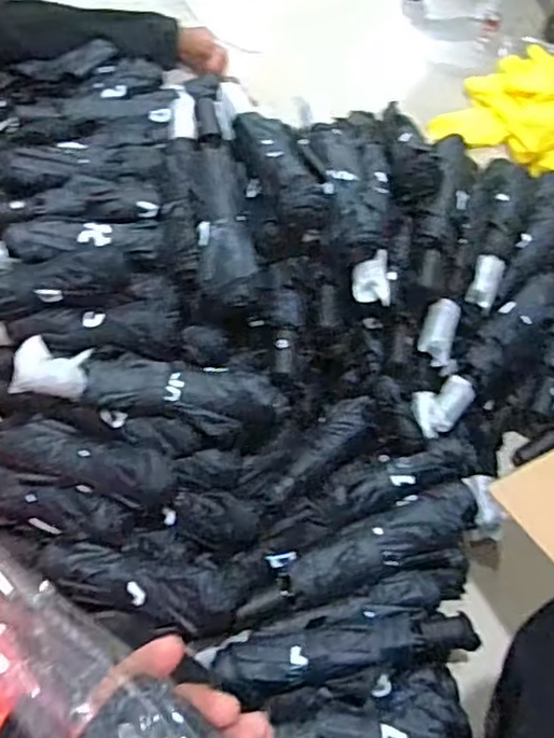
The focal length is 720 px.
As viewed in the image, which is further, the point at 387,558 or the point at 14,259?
the point at 14,259

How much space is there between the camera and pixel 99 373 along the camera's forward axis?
0.779 metres

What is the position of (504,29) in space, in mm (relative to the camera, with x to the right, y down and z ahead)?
(514, -767, 1533)

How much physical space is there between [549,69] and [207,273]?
918 mm

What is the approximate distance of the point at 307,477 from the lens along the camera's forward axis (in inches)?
33.96

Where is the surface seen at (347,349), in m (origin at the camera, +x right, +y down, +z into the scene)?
(0.093, -0.027, 0.929)

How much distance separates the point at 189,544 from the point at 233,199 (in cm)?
39.4

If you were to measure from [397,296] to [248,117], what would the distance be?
0.288 meters

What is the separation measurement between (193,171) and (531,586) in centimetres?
64.4

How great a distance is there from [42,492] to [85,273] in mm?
239

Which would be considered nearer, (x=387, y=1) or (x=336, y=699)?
(x=336, y=699)

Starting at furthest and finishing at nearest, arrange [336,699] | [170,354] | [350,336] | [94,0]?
[94,0], [350,336], [170,354], [336,699]

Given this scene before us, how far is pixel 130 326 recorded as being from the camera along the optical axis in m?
0.786

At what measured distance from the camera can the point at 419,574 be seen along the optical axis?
31.39 inches

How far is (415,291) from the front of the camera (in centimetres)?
90.0

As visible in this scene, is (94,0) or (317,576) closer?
(317,576)

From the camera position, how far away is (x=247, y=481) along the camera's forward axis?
83.9 centimetres

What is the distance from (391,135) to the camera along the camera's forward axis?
3.262 feet

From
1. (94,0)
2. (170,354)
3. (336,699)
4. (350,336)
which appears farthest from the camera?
(94,0)

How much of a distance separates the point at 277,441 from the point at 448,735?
0.350m

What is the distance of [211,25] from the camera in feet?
5.103

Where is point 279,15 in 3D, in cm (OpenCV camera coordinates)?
(0.7, -80.0, 156.9)

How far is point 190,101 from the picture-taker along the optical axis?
0.922 meters
